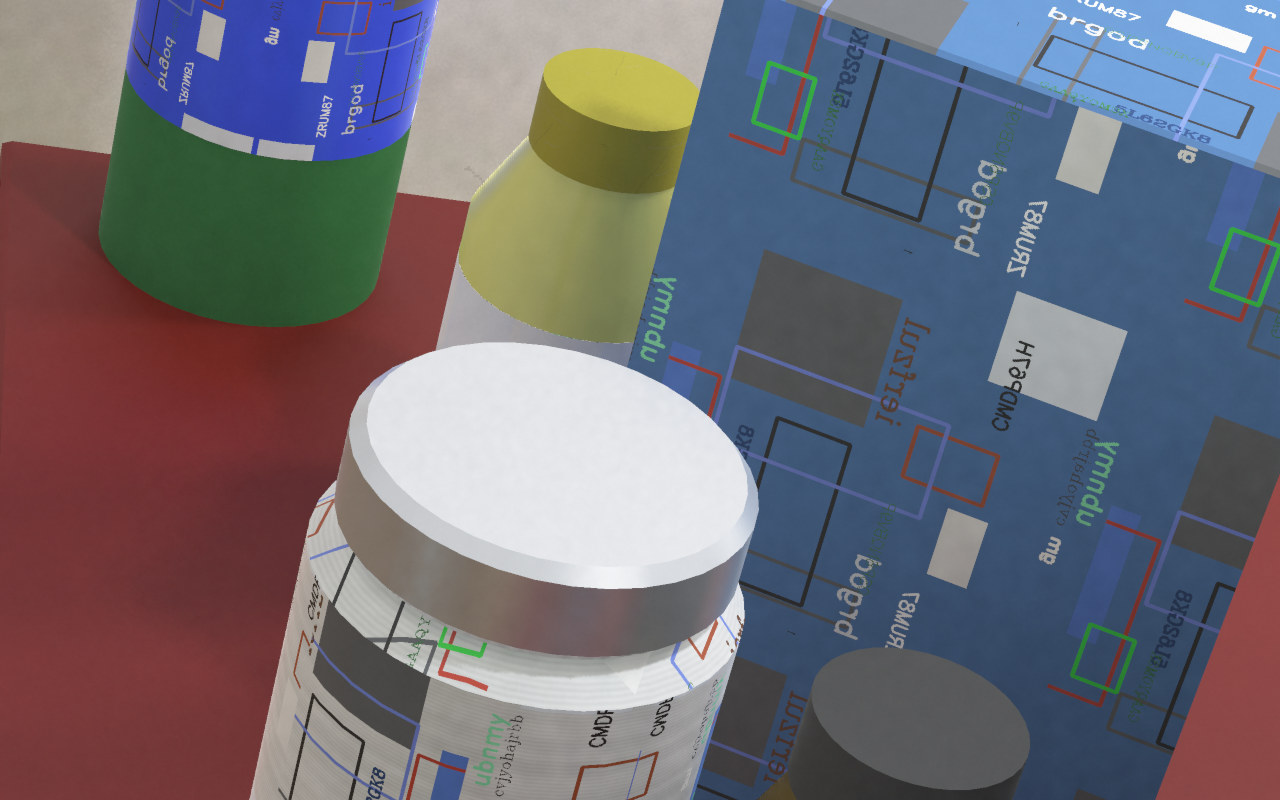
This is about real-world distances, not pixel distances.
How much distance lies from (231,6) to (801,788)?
0.28 metres

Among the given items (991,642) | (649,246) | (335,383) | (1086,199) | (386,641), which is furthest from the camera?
(335,383)

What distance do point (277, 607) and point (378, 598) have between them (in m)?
0.20

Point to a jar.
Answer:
(513, 589)

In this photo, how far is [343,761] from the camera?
488 millimetres

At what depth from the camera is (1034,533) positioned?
1.878ft

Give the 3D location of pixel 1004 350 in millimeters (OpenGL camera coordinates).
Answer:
(56, 8, -560)

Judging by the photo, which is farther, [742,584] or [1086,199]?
[742,584]

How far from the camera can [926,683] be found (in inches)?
19.45

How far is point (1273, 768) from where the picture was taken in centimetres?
70.6

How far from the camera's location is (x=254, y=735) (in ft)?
2.12

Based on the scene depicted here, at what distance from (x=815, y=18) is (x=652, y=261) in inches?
4.97

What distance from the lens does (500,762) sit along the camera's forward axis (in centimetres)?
47.9

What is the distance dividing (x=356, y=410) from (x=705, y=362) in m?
0.10

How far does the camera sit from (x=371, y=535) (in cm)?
47.7

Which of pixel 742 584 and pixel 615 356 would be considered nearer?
pixel 742 584

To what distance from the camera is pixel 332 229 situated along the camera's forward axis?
751 millimetres

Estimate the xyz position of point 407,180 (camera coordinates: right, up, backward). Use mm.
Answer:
(-57, 54, -901)
